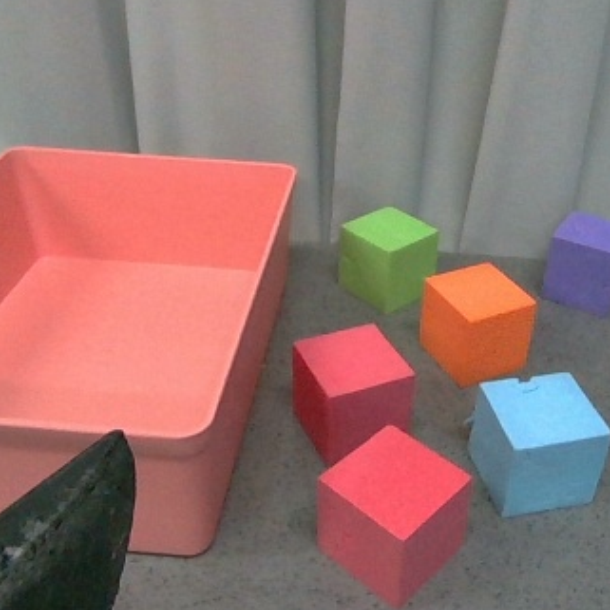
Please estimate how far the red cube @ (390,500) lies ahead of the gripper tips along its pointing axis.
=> roughly 21.1 centimeters
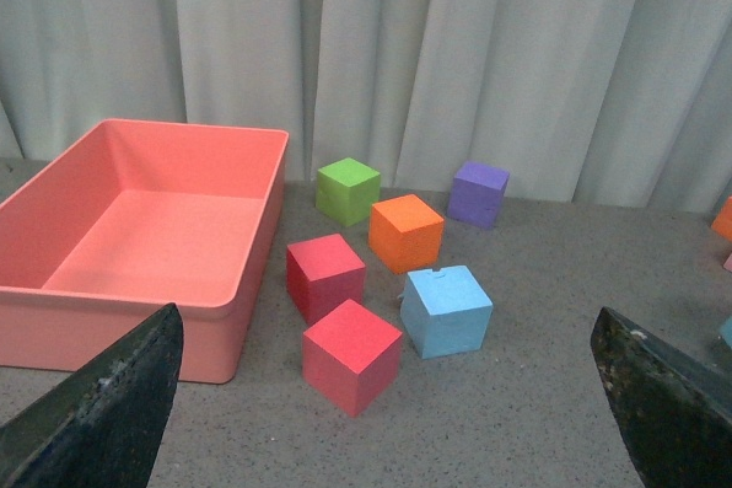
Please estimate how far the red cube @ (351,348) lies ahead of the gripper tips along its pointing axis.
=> roughly 21.1 centimeters
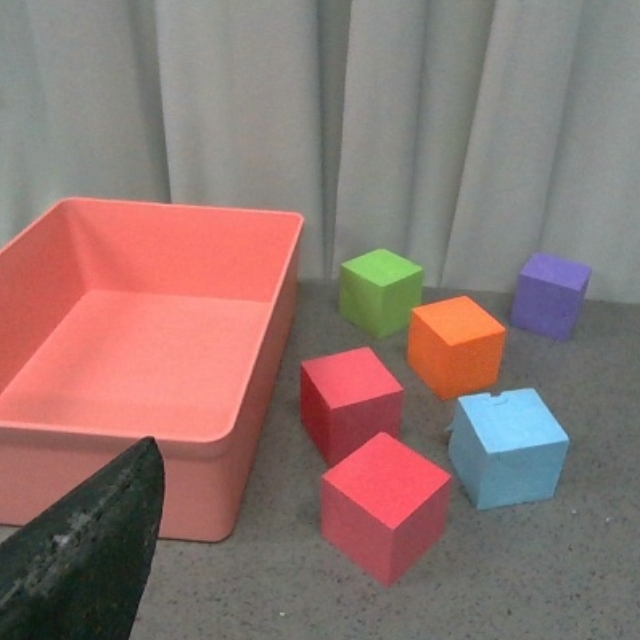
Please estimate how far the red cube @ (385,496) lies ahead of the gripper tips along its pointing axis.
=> roughly 21.3 centimeters
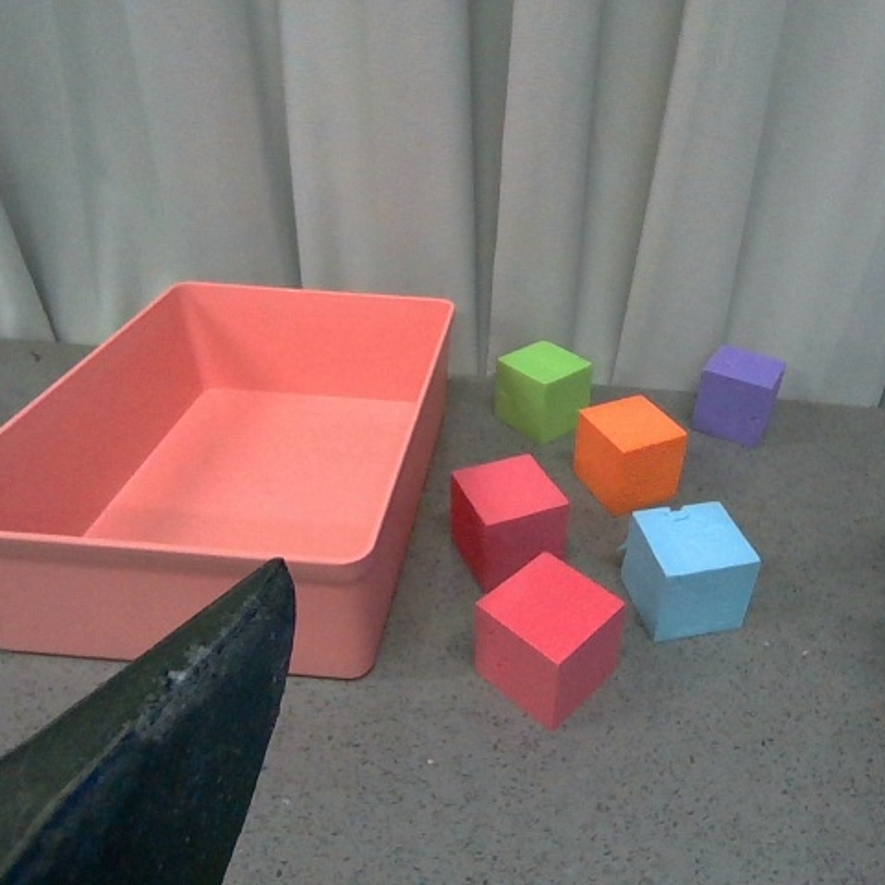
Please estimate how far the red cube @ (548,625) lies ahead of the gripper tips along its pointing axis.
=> roughly 21.1 centimeters
